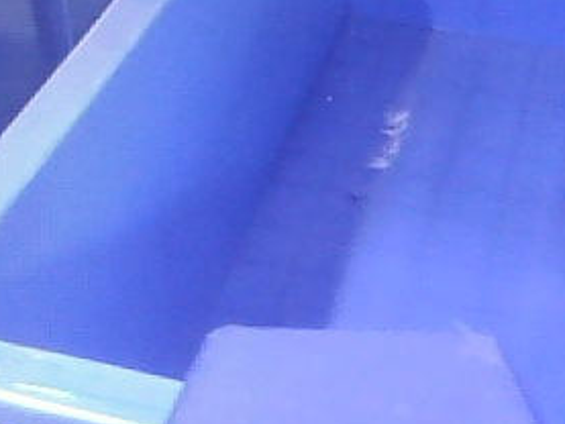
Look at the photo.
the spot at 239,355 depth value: 4.5 inches
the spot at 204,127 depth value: 16.9 inches
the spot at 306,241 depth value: 20.1 inches
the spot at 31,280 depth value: 12.2 inches
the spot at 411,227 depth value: 20.4 inches
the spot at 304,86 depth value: 23.1 inches
